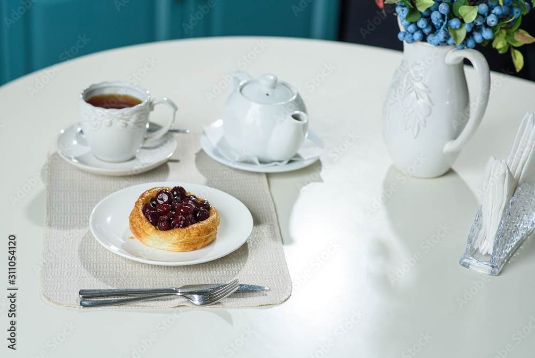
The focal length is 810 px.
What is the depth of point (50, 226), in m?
1.05
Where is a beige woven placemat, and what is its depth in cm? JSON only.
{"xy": [122, 273], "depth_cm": 98.9}
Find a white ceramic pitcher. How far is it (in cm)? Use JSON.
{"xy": [432, 108], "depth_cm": 114.5}
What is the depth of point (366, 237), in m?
1.09
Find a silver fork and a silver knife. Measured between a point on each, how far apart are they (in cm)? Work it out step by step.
Silver fork: pixel (190, 297), depth ≈ 95.2 cm
Silver knife: pixel (161, 290), depth ≈ 95.2 cm
Gap across the image ≈ 3.4 cm
Depth gap = 95.2 - 95.2 = 0.0 cm
Total distance = sqrt(gap across the image^2 + depth gap^2) = sqrt(3.4^2 + 0.0^2) = 3.4 cm
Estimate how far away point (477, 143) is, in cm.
132.9
